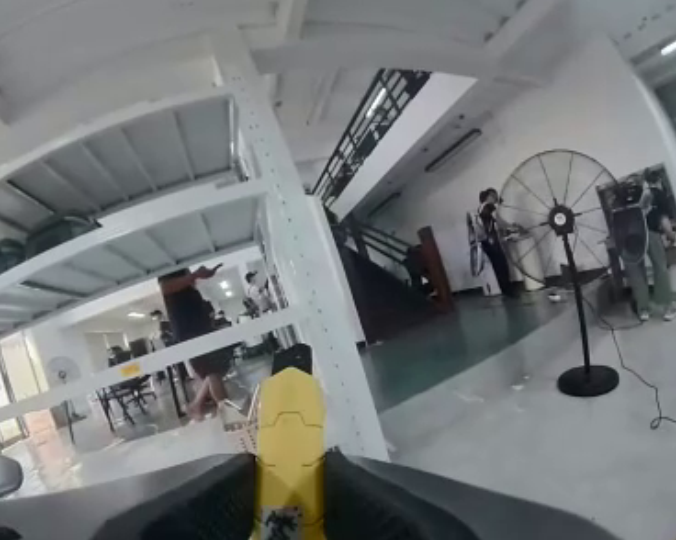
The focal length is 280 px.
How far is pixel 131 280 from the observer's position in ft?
4.053

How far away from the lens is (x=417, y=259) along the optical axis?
15.896 ft

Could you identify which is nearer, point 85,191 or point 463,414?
point 85,191

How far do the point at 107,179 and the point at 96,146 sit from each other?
25.9 centimetres

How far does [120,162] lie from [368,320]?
3590 millimetres

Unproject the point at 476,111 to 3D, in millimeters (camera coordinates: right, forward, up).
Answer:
(2015, 3755, 2304)

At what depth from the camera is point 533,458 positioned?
110.6 cm

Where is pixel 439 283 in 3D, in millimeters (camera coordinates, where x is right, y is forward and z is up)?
(1554, 4235, -183)

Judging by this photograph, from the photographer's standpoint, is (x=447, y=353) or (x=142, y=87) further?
(x=447, y=353)

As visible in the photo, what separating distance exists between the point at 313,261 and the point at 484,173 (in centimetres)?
429.8

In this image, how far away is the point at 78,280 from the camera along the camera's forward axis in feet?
2.971

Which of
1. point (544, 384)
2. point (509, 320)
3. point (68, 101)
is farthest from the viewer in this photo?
point (509, 320)

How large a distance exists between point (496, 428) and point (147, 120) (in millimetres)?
2387

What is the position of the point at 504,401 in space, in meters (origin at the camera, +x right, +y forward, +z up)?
(1.229, 1.761, -0.885)

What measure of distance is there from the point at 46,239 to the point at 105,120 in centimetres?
51.3

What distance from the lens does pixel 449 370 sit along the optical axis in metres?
1.949

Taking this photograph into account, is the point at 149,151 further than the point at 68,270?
Yes

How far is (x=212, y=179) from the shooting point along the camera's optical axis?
4.890ft

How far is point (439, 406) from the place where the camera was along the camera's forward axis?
1.707 m

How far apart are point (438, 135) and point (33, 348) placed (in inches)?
340.41

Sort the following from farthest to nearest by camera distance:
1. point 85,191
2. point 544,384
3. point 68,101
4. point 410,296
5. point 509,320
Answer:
point 410,296 > point 509,320 > point 544,384 > point 68,101 > point 85,191

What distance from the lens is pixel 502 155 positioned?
3.853 m

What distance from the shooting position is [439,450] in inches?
56.71
